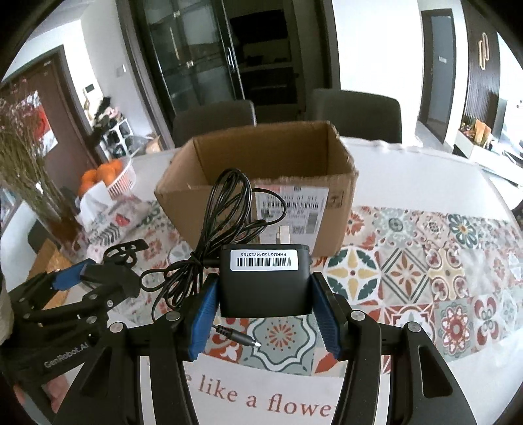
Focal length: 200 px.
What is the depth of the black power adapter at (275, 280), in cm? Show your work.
Actual span ≈ 4.9 cm
Opposite edges: (219, 280), (309, 280)
Apparent span = 309 − 219 = 90 px
Depth = focal length × actual span / apparent span = 200 × 4.9 / 90 = 10.9 cm
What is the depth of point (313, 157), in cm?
32.2
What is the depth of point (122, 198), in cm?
40.9
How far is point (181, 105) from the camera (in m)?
1.442
